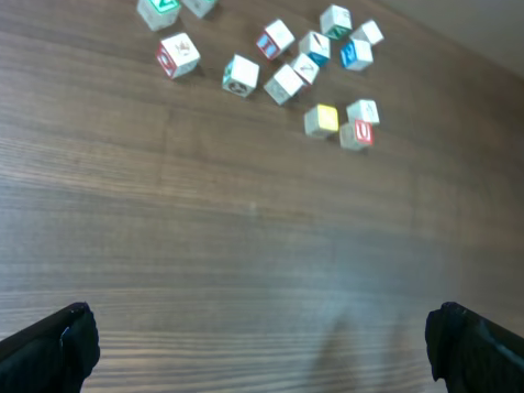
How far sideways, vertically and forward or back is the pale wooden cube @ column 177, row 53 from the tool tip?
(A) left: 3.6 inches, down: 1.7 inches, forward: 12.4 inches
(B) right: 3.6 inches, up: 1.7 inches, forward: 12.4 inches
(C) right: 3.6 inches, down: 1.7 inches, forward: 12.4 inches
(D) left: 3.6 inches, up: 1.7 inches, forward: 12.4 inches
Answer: (D) left: 3.6 inches, up: 1.7 inches, forward: 12.4 inches
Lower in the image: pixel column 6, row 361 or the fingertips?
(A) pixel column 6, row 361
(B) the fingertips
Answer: (A) pixel column 6, row 361
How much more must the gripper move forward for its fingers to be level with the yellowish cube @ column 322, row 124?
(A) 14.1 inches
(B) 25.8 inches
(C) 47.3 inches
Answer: (A) 14.1 inches
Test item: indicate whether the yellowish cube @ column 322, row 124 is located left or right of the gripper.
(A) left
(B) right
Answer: (B) right
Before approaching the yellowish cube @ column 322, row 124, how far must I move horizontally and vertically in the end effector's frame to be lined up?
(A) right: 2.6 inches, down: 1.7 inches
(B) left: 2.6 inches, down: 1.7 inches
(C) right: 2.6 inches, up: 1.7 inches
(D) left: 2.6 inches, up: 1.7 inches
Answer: (A) right: 2.6 inches, down: 1.7 inches
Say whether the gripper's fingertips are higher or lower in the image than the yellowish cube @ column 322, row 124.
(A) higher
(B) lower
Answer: (B) lower
